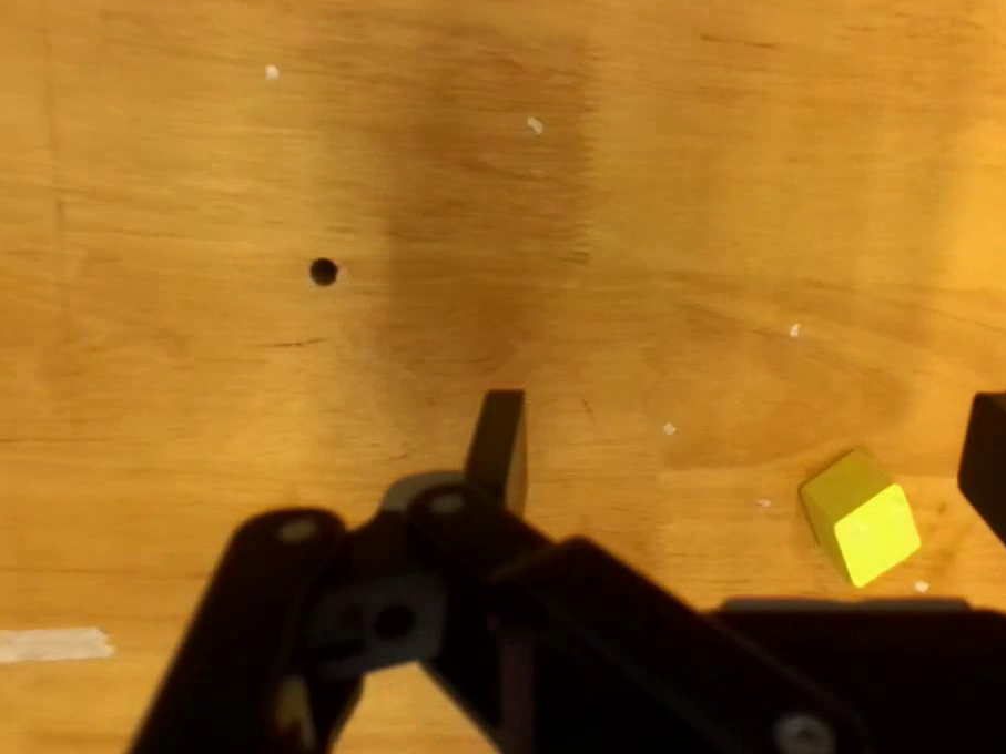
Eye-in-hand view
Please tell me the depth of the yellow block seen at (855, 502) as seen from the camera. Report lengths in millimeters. 303 millimeters.
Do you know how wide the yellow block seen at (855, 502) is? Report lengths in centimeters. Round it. 4 centimeters.
